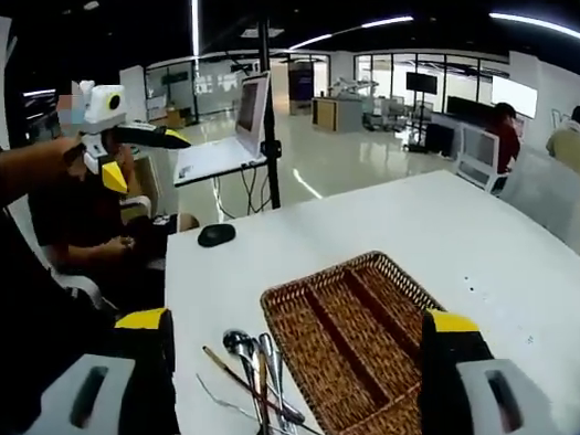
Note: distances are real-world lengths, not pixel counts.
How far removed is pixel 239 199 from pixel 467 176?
2.350m

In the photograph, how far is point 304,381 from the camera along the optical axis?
0.278 meters

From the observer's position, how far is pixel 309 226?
61.9 centimetres

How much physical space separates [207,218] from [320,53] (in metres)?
5.767

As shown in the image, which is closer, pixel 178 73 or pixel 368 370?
pixel 368 370

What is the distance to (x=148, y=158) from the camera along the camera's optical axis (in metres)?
1.610

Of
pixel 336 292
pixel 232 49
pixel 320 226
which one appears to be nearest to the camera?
pixel 336 292

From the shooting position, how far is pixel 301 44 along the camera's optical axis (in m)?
5.040

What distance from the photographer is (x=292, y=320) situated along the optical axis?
374mm

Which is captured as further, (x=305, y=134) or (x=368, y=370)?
(x=305, y=134)

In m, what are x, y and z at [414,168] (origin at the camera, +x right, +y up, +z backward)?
(1.947, 0.758, -3.207)

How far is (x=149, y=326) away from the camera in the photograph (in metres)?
0.080

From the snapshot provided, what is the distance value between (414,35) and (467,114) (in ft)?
7.799

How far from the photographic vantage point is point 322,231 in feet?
1.974

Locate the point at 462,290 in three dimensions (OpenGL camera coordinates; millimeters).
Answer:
(368, -161, -381)

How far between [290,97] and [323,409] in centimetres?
659.2

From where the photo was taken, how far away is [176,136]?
32.4cm
